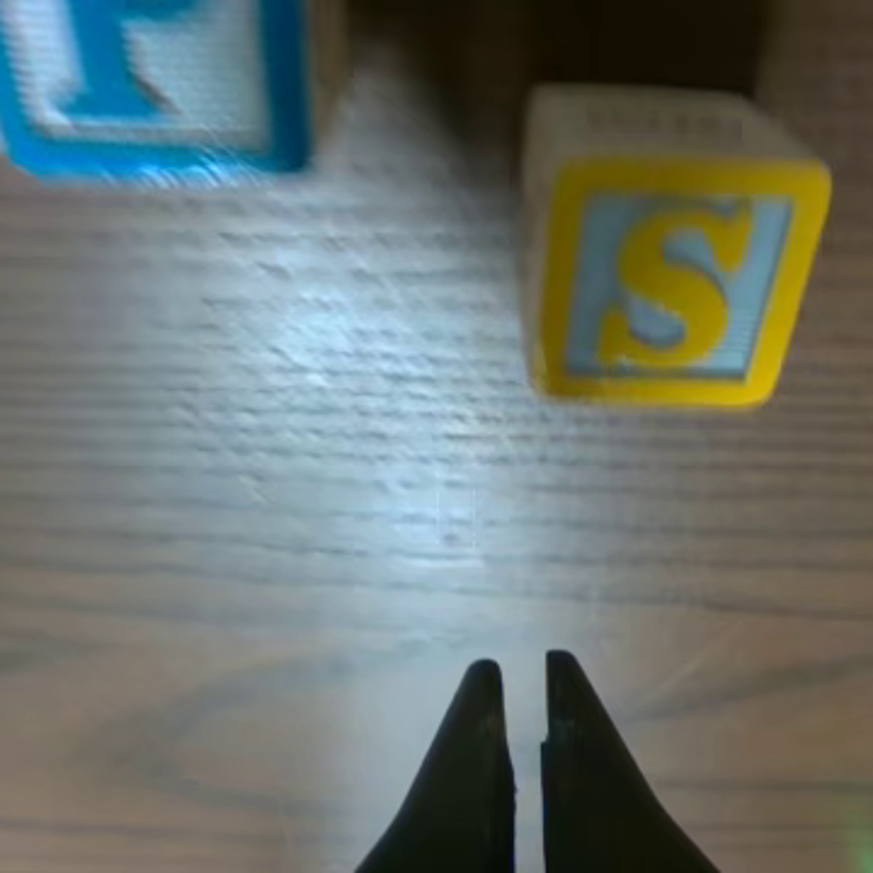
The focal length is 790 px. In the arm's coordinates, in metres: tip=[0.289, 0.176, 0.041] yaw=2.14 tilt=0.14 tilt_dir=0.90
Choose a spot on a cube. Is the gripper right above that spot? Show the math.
Cube: at (680, 192)
Going straight down, the gripper lands at: (489, 473)
Offset right in the picture ≈ 0.018 m
Offset up in the picture ≈ 0.058 m
Picture right, in the arm's axes = (cos(yaw), sin(yaw)) = (cos(2.14), sin(2.14)) = (-0.539, 0.842)
Picture up, in the arm's axes = (-sin(yaw), cos(yaw)) = (-0.842, -0.539)
Move = offset right * picture right + offset up * picture up = 0.018 * (-0.539, 0.842) + 0.058 * (-0.842, -0.539) = (-0.059, -0.016) m
New position = tip + move = (0.289, 0.176) + (-0.059, -0.016) = (0.230, 0.160) m
Length of the move = sqrt((-0.059)^2 + (-0.016)^2) = 0.061 m
Lined up (within 0.02 m)? 0.061 >= 0.02, so no
